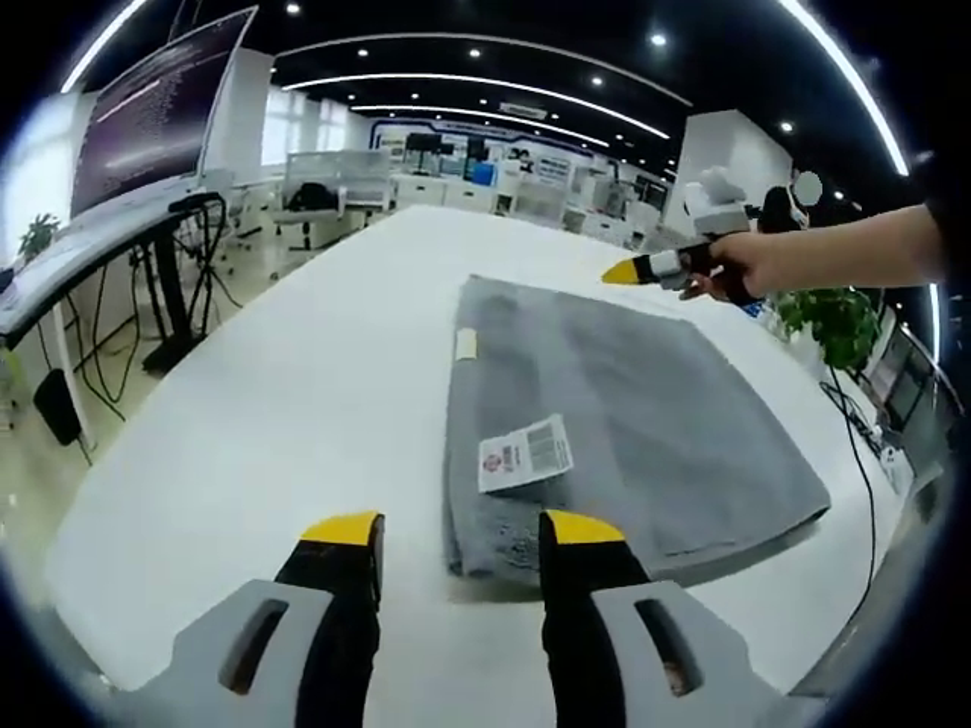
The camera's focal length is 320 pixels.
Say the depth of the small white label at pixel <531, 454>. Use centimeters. ~15.7 cm.
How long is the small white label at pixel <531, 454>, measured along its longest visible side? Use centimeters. ~4.7 cm.
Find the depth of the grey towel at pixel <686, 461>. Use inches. ~7.5 in.
